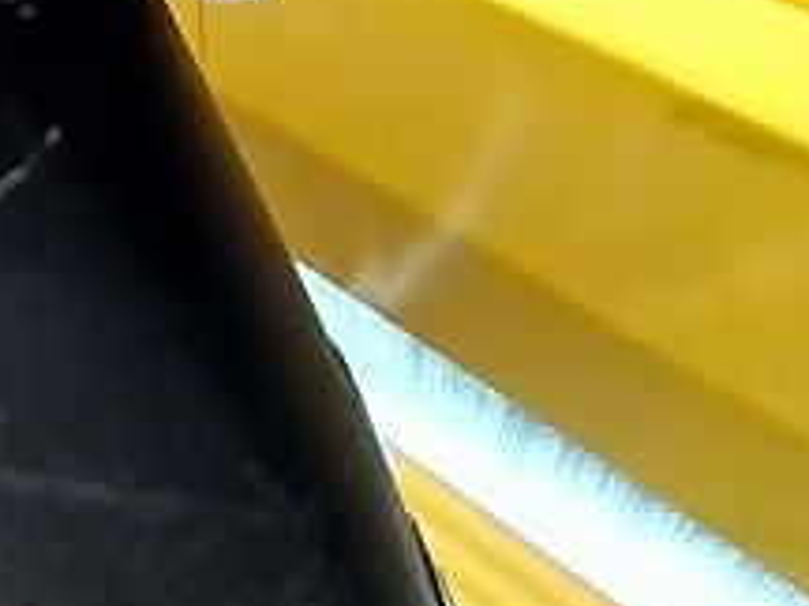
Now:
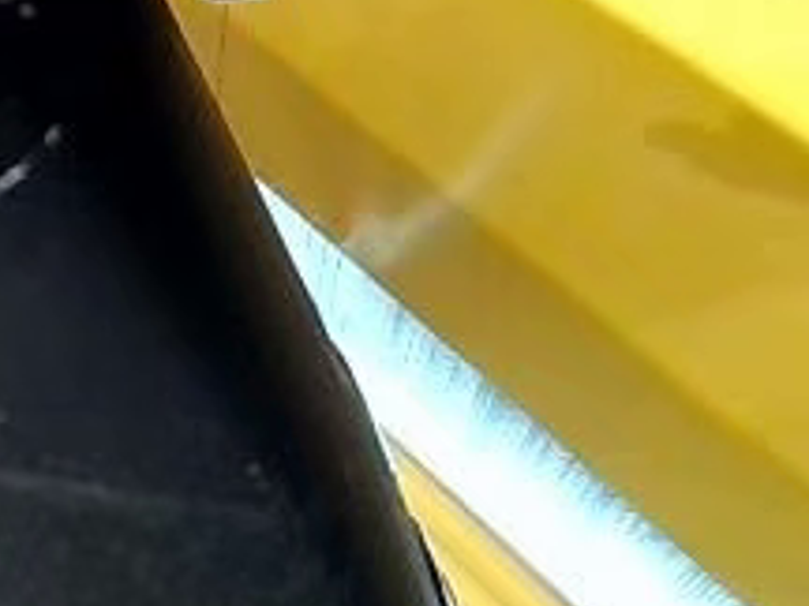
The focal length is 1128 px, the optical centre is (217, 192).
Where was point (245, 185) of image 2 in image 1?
on the gripper
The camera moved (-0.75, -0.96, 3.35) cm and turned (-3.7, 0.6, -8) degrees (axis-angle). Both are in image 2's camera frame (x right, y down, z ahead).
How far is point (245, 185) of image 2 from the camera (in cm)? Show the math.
In image 1: it moves with the camera, so can't triangulate
Depth ≈ 7.3 cm
